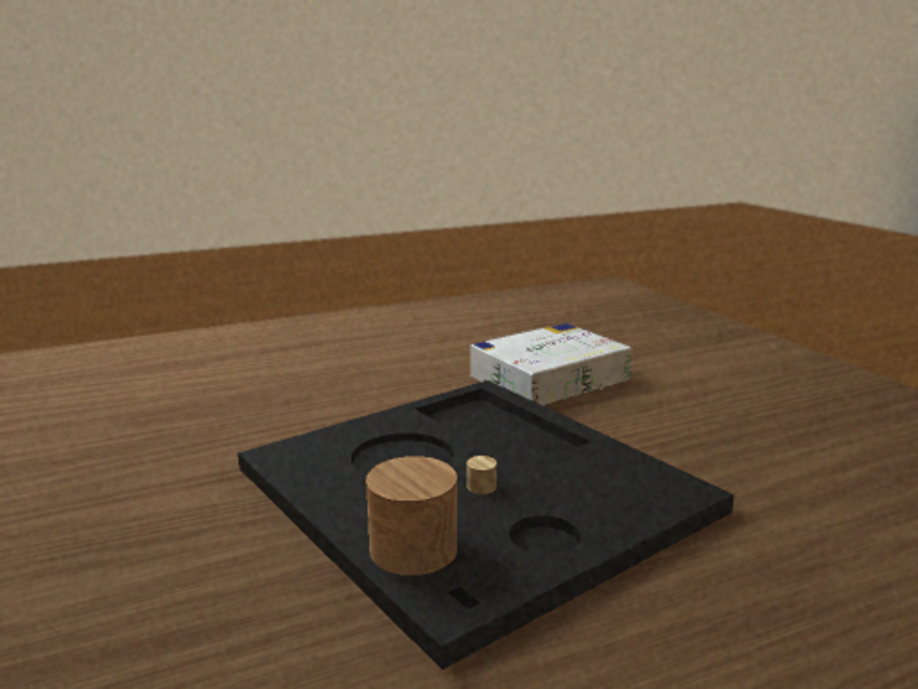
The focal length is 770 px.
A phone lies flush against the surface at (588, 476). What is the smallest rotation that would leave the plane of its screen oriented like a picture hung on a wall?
90 degrees
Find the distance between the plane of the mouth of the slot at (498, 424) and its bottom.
0.3 in
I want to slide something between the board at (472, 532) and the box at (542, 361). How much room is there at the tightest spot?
0.2 in
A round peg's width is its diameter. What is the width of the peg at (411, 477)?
1.4 in
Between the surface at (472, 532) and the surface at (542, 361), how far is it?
6.9 in
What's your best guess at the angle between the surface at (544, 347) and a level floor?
0 degrees
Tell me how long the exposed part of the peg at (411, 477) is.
1.3 in
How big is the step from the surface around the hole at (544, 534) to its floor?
0.2 in
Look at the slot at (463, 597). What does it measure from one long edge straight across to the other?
0.2 in
